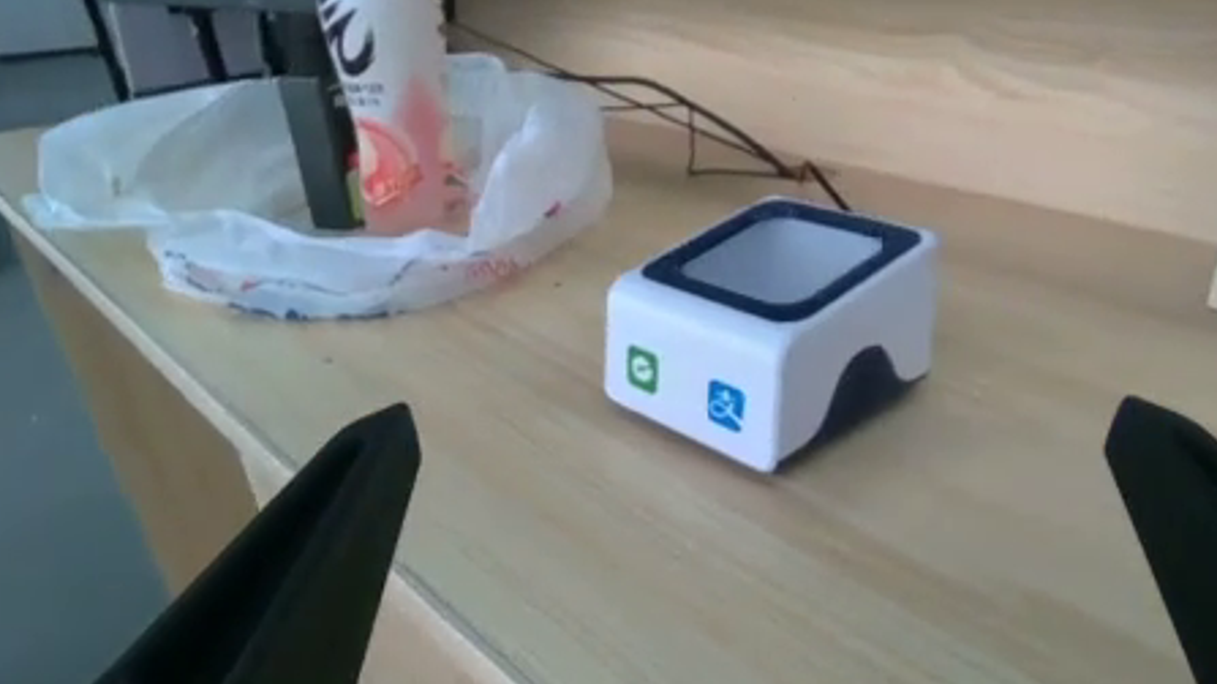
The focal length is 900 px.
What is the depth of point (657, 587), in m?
0.277
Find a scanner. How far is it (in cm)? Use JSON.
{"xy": [777, 331], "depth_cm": 30.7}
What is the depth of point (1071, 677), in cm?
23.6
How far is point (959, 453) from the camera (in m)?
0.333
